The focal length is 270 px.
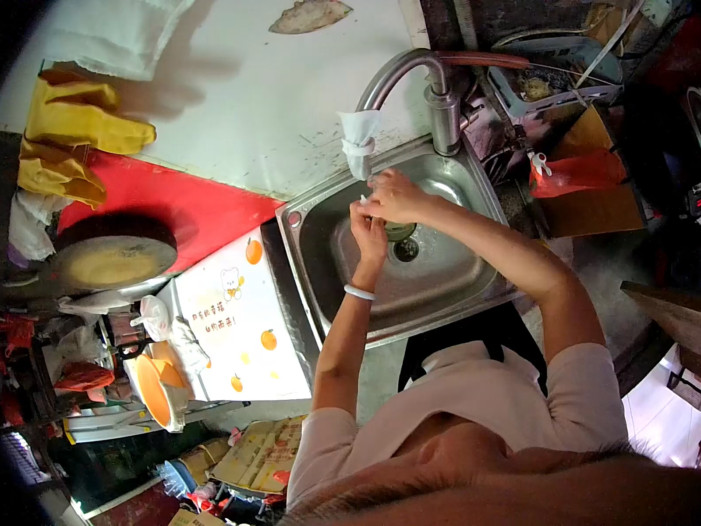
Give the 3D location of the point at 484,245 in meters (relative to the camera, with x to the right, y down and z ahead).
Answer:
(0.168, -0.022, 0.308)

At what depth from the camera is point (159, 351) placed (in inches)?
37.47

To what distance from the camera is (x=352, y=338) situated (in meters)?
0.43

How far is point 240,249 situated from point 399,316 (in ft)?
1.62

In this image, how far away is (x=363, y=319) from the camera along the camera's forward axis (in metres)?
0.44

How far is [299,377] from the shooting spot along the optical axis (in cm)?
67.1

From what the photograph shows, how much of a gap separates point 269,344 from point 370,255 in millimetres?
432

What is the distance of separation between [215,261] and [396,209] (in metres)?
0.64

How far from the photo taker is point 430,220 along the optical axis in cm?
34.9

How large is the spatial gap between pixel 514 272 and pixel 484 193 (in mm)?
268

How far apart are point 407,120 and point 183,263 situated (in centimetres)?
79.4

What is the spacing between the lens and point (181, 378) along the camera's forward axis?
84.8 cm

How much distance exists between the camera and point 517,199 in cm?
109.8

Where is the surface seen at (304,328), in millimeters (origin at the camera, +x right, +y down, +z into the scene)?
(-122, 172, 687)

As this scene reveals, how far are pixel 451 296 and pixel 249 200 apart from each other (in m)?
0.56

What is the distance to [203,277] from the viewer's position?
0.80 metres

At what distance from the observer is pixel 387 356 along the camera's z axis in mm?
1343

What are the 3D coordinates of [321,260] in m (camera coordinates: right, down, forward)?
(-0.085, -0.006, 0.772)
